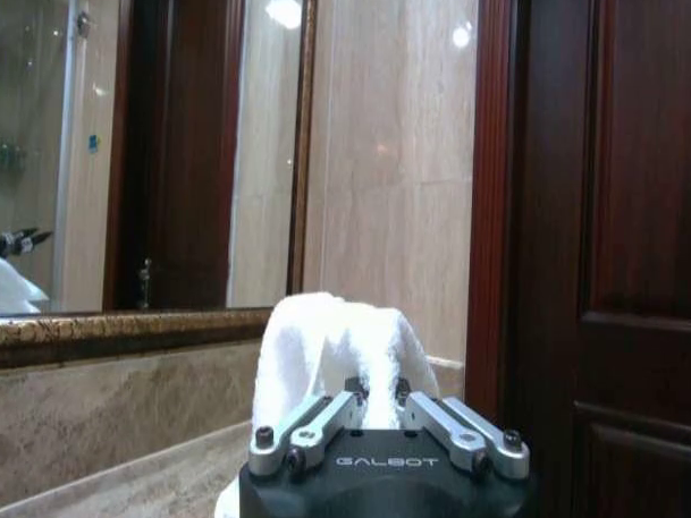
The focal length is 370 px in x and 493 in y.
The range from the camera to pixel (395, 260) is 32.9 inches.
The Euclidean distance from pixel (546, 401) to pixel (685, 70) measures 20.5 inches.
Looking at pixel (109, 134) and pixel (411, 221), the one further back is pixel (109, 134).
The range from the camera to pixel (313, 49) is 34.1 inches.
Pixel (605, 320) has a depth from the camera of 26.8 inches.
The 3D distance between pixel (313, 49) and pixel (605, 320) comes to 29.6 inches.
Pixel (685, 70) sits 25.4 inches from the camera.
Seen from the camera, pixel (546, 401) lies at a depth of 28.6 inches.
